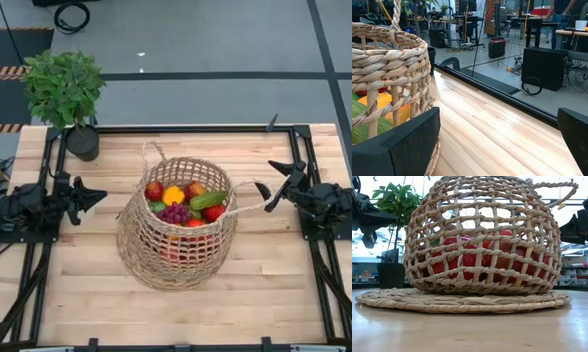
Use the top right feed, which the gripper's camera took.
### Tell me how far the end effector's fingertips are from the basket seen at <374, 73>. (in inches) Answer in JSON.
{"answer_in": 4.4}

